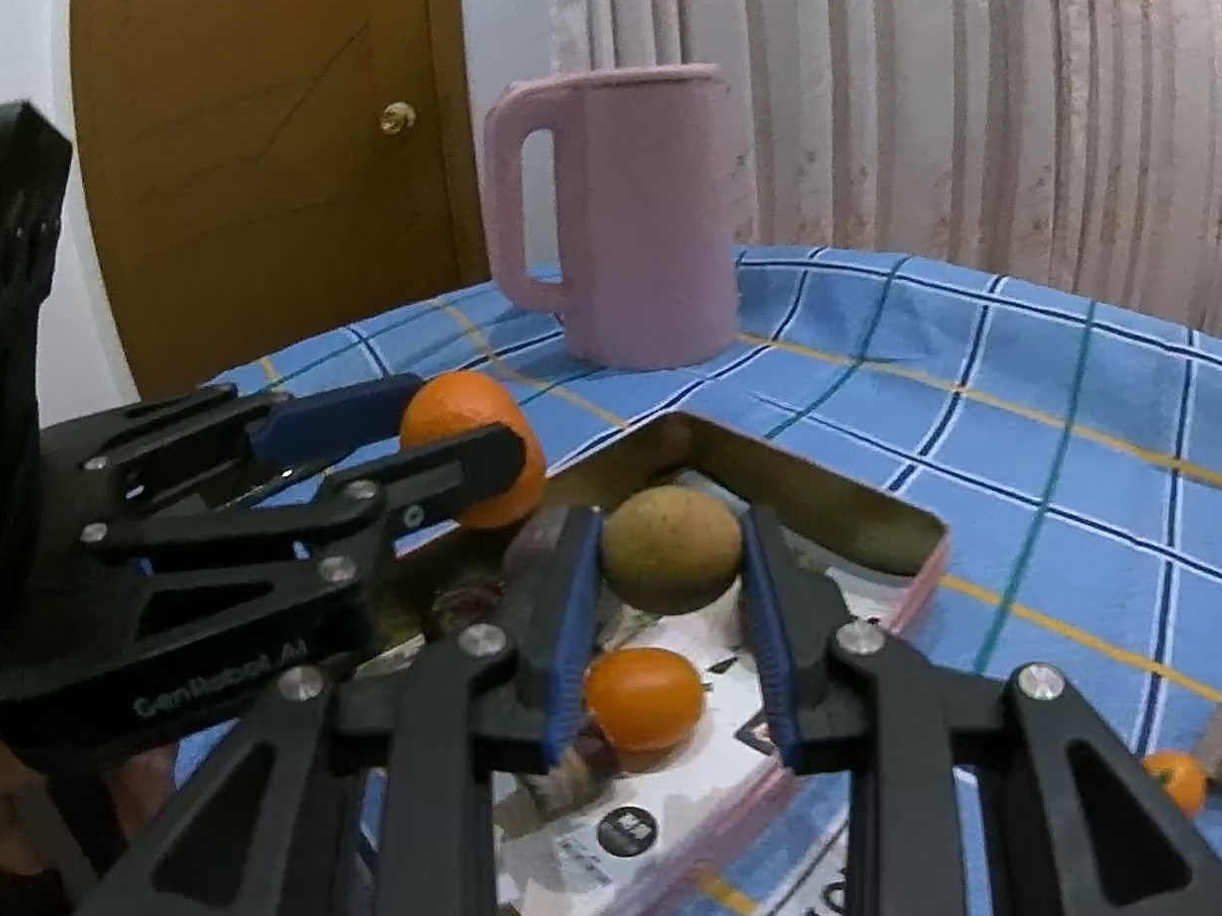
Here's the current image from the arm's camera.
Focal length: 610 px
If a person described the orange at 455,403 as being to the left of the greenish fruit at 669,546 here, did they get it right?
yes
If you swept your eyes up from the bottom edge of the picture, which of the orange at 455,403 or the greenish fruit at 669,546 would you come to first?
the greenish fruit
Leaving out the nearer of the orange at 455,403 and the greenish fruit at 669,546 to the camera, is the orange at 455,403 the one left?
yes
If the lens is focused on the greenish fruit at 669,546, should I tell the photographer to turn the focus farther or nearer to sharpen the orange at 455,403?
farther
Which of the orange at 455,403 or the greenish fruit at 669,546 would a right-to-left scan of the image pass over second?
the orange
